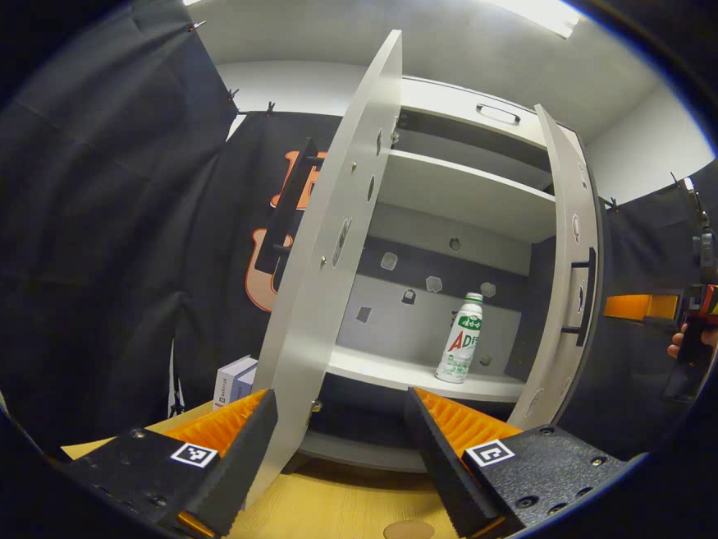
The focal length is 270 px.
**Question:** Compare the depth of the bottle @ <460, 338> and pixel <253, 113>. Which is farther?
Options: pixel <253, 113> | the bottle @ <460, 338>
**Answer:** pixel <253, 113>

**Question:** Compare the depth of pixel <303, 356> and pixel <313, 68>. Which is farther?
Options: pixel <303, 356> | pixel <313, 68>
**Answer:** pixel <313, 68>

**Question:** what is distance of pixel <382, 195> to the camera
Options: 25.7 inches | 51.2 inches
**Answer:** 25.7 inches

